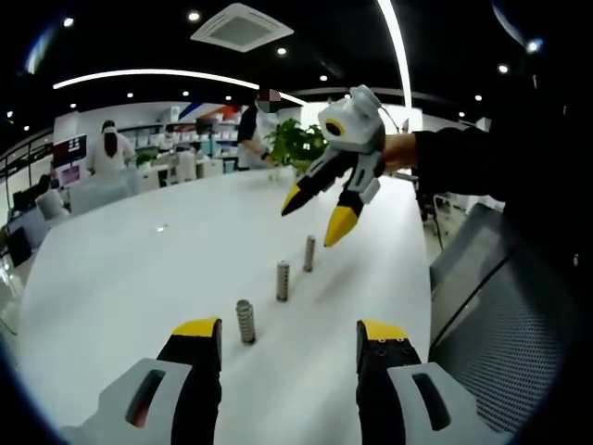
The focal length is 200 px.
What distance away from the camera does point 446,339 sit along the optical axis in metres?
0.15

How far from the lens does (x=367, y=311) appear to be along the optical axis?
22.7 centimetres

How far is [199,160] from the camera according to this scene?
267.9 centimetres

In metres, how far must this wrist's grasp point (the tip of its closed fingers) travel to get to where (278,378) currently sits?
0.09

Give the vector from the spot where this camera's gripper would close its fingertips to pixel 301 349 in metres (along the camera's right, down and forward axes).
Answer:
(0.003, 0.067, 0.061)

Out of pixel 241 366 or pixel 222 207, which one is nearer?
pixel 241 366

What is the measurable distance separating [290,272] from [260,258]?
0.212 ft

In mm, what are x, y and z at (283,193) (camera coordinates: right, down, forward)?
(-45, -146, 792)

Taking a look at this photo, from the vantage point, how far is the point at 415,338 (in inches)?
7.02

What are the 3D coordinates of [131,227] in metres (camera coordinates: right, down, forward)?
(-0.468, -0.005, 0.417)

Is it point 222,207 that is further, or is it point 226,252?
point 222,207

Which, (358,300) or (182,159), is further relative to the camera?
(182,159)

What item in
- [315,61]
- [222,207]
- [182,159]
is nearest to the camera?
[222,207]

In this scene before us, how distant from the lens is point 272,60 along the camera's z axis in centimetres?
283.6

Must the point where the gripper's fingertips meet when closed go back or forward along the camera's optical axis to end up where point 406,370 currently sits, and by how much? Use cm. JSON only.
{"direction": "back", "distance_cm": 6.3}

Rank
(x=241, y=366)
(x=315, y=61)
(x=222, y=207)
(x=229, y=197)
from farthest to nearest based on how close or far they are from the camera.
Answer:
(x=315, y=61) → (x=229, y=197) → (x=222, y=207) → (x=241, y=366)

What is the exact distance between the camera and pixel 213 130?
378.0 cm

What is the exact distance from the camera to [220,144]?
3.85 meters

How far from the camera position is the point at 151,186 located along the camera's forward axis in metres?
2.04

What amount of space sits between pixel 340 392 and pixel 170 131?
481.0 centimetres

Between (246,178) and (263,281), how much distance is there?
0.95 meters

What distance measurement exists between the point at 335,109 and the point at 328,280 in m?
0.24

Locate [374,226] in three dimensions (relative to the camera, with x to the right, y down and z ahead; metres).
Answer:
(0.218, -0.007, 0.505)

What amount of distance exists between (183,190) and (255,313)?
0.82 meters

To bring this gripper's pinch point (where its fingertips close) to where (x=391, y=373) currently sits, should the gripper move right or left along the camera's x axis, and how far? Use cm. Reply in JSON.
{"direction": "right", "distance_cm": 3.3}

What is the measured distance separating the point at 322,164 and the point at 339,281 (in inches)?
7.00

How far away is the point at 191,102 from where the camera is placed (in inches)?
135.28
